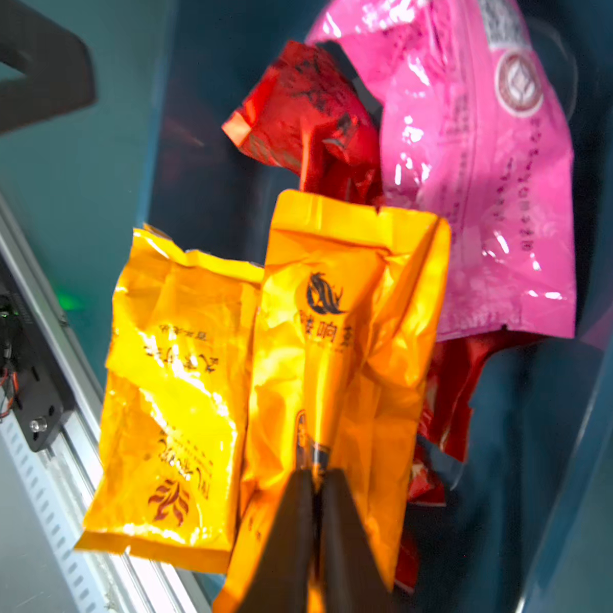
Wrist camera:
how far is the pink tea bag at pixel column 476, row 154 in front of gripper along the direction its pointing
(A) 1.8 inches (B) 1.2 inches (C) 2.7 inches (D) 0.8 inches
(A)
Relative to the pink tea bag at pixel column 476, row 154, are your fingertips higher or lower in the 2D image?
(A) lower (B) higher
(A)
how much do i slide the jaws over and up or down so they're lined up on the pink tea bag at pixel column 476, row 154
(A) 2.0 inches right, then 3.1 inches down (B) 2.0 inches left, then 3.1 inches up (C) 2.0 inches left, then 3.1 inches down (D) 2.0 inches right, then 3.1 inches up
(D)
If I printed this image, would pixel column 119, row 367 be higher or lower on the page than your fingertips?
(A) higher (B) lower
(A)
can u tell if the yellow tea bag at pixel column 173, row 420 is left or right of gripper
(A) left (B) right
(A)
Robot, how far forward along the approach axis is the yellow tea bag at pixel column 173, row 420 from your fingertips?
0.8 inches
